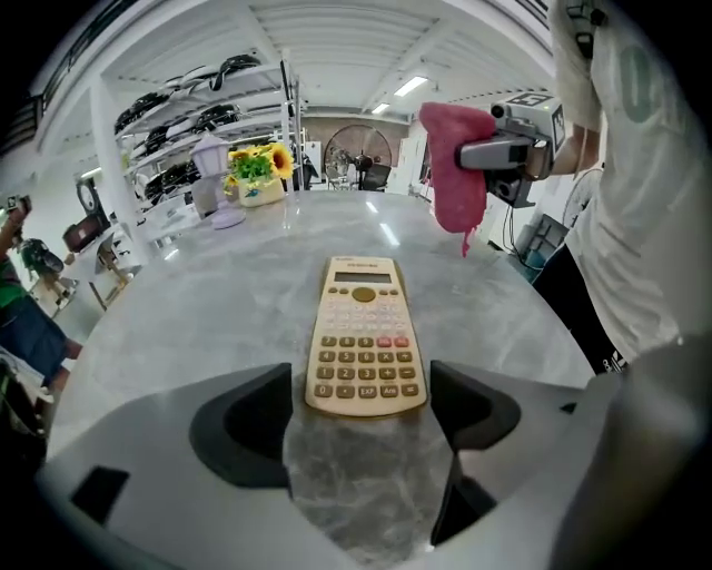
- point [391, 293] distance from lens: 0.153 m.
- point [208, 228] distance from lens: 0.283 m.
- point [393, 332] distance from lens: 0.121 m.
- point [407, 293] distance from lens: 0.179 m.
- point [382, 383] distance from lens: 0.091 m.
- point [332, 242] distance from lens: 0.250 m.
